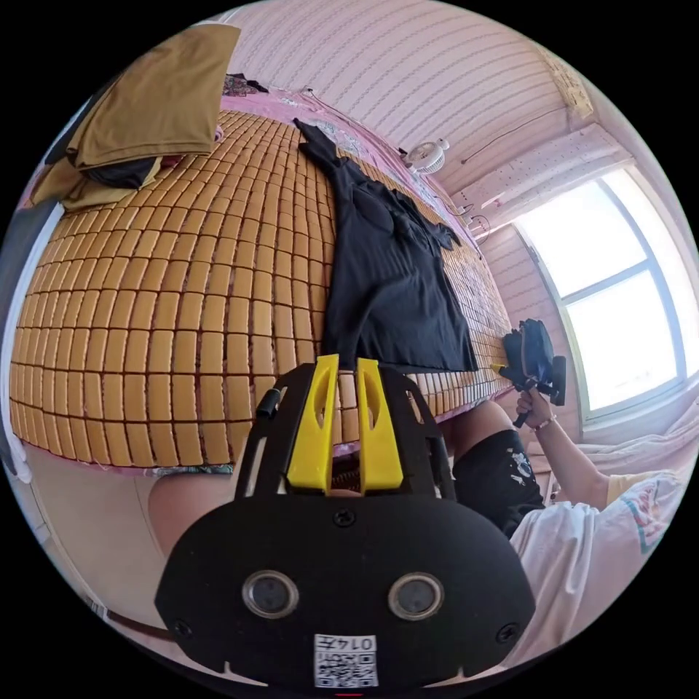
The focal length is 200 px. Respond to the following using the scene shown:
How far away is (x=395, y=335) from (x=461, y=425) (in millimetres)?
435

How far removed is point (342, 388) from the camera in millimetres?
264

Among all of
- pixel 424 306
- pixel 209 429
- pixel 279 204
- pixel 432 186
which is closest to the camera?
pixel 209 429

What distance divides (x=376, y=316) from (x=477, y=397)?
41.6cm

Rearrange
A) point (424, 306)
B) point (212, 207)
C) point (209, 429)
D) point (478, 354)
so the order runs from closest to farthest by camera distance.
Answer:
point (209, 429) < point (212, 207) < point (424, 306) < point (478, 354)

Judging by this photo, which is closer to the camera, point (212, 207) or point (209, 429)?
point (209, 429)

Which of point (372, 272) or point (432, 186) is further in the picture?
point (432, 186)

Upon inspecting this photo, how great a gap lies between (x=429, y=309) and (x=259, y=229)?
38.3 centimetres

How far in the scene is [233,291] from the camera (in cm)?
21.3

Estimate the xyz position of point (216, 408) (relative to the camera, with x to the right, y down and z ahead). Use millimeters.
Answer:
(-133, 51, 174)

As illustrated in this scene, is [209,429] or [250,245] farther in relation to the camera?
[250,245]

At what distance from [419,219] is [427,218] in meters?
0.22

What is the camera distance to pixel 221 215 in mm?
218

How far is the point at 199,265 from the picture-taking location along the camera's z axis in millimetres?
192

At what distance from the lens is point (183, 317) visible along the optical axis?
0.17m

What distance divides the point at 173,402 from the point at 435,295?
0.55m

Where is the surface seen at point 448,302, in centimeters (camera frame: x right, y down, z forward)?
(27.0, -15.1, 52.6)

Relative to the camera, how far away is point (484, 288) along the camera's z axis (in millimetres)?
958

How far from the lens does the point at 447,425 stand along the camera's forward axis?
61.5 centimetres

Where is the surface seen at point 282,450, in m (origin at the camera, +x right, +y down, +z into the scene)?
(-0.025, 0.034, 0.068)

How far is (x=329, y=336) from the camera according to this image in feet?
0.91

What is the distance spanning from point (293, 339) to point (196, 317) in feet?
0.38

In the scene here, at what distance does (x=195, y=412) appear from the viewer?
0.16 m
